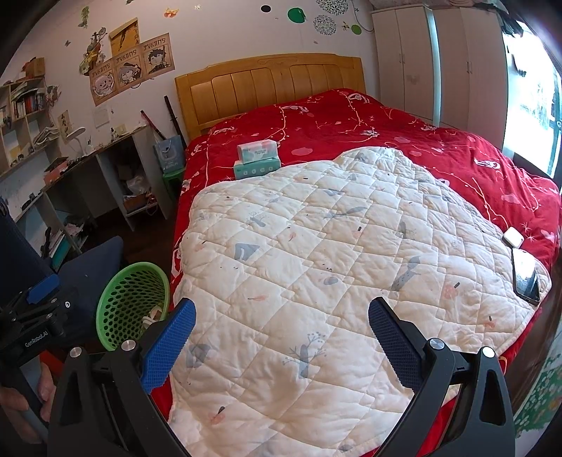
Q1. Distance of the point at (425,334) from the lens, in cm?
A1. 21.2 centimeters.

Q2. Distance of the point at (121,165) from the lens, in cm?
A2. 133.9 centimeters.

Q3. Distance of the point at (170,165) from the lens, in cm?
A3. 159.6 centimeters.

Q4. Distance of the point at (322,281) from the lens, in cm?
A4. 32.3 centimeters.

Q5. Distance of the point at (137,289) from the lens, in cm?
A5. 55.5 centimeters.

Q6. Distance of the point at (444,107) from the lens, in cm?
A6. 123.1 centimeters.

